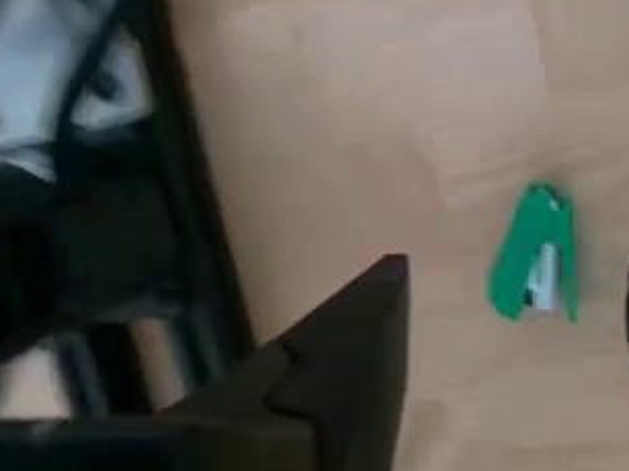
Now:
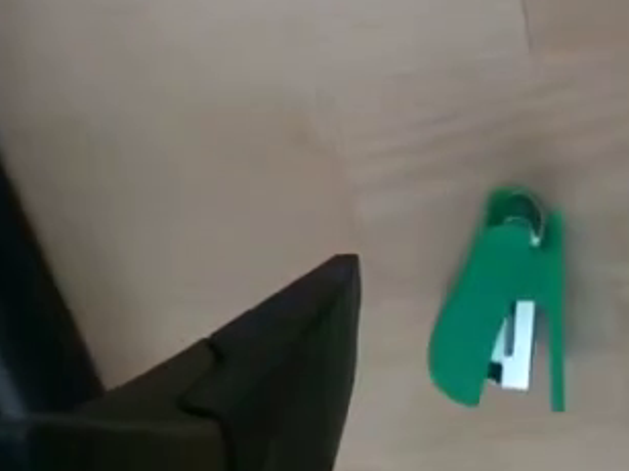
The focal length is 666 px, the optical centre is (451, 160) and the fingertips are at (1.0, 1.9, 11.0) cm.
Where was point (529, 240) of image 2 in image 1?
[551, 207]
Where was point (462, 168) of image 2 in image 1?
[510, 171]
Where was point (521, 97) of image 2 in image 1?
[545, 125]
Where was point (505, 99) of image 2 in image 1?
[535, 125]
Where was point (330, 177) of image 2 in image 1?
[426, 183]
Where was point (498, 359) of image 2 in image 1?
[532, 287]
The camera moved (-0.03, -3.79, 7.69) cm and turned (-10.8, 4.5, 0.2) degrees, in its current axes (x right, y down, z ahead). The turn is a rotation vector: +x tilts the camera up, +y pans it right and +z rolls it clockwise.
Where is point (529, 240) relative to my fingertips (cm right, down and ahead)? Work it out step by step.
Match in image 1: (551, 207)
Lens distortion: small
With the camera's turn undone = (551, 207) rotated by (10.8, -4.5, -0.2) degrees = (498, 81)
Parallax in y = 81 - 240 = -159 px
Pixels from centre = 81 - 160 = -79 px
Depth = (focal length · move down - pixels from centre · move ahead) / parallax = (666 · (-3.79) - (-79) · 7.69) / (-159) = (-2524.14 - (-607.51)) / (-159) = -1916.63 / (-159) = 12.1 cm
Right of the camera = (x - centre x) · depth / focal length = (529 - 451) · 12.1 / 666 = 1.4 cm
Down from the camera = (y - centre y) · depth / focal length = (240 - 160) · 12.1 / 666 = 1.5 cm
From the fingertips = (right, down, depth) - fingertips = (1.4, 1.5, 12.1) - (1.0, 1.9, 11.0) = (0.4, -0.4, 1.1) cm
If I closed now, would that point be between the fingertips? maybe
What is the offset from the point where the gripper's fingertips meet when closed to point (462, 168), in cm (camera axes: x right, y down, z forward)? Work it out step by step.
Match in image 1: (510, 171)
Lens distortion: small
With the camera's turn undone = (510, 171) rotated by (10.8, -4.5, -0.2) degrees = (458, 44)
Parallax in y = 44 - 168 = -124 px
Pixels from centre = 44 - 160 = -116 px
Depth = (focal length · move down - pixels from centre · move ahead) / parallax = (666 · (-3.79) - (-116) · 7.69) / (-124) = (-2524.14 - (-892.04)) / (-124) = -1632.1 / (-124) = 13.2 cm
Right of the camera = (x - centre x) · depth / focal length = (462 - 451) · 13.2 / 666 = 0.2 cm
Down from the camera = (y - centre y) · depth / focal length = (168 - 160) · 13.2 / 666 = 0.2 cm
From the fingertips = (right, down, depth) - fingertips = (0.2, 0.2, 13.2) - (1.0, 1.9, 11.0) = (-0.8, -1.7, 2.2) cm
If I closed now, would that point be between the fingertips? no
